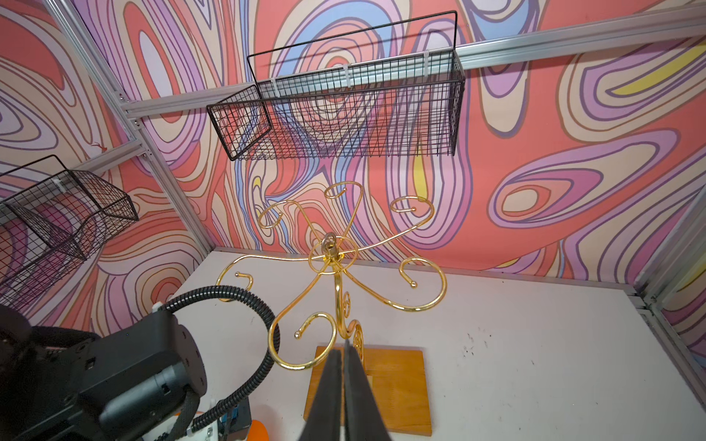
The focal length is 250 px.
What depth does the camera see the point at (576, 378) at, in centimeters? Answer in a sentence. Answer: The camera sees the point at (576, 378) at a depth of 42.0 cm.
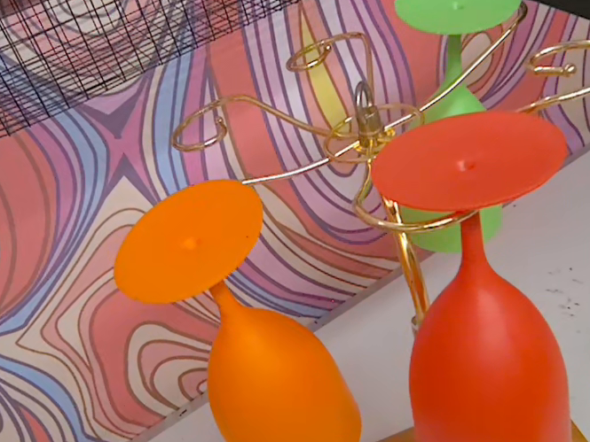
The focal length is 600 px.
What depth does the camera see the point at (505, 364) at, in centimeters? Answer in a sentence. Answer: The camera sees the point at (505, 364) at a depth of 26.1 cm.
